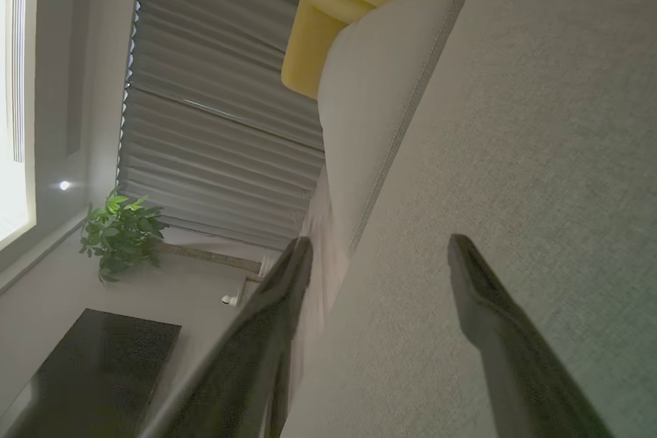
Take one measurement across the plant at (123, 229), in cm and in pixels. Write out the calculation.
True size: about 78.9 cm
Edge pixels: (113, 281), (129, 199)
Apparent size = sqrt((129 - 113)^2 + (281 - 199)^2) = 84 px
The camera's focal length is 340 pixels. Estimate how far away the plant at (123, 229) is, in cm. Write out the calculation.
Depth = focal length * true size / apparent size = 340 * 78.9 / 84 = 319.4 cm
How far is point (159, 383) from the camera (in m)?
2.380
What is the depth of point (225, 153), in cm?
369.5
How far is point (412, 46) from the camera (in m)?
0.553
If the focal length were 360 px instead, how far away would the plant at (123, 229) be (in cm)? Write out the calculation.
Depth = focal length * true size / apparent size = 360 * 78.9 / 84 = 338.1 cm
